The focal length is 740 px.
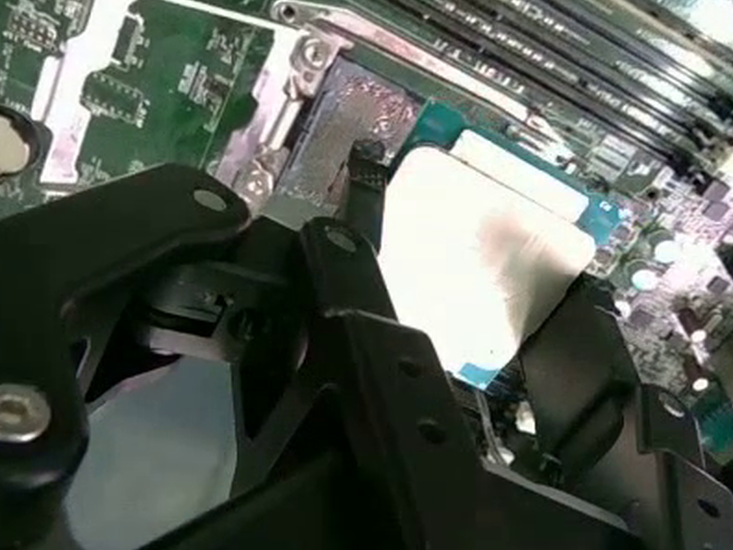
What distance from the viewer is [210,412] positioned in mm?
250

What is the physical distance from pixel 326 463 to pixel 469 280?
79 millimetres

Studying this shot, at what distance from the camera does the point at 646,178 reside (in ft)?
0.754

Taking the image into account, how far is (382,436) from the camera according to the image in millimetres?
73

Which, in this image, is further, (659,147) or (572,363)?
(659,147)

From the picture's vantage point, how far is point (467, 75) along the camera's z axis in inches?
8.59

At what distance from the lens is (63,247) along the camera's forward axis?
0.276 ft

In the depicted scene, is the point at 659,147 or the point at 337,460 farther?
the point at 659,147

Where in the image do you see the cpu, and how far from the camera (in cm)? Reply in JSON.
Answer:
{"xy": [476, 258], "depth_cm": 14.5}

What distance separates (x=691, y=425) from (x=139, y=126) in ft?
0.622

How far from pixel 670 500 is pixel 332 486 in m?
0.043

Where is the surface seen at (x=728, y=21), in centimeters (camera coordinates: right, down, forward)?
(10.2, -7.2, 20.3)

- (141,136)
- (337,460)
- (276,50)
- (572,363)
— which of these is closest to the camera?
(337,460)

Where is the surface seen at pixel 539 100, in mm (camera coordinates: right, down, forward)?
(52, -52, 220)

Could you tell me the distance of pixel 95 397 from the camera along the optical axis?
0.314ft

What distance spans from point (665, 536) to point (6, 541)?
0.067m

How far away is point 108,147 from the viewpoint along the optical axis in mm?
243

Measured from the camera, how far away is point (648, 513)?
88mm
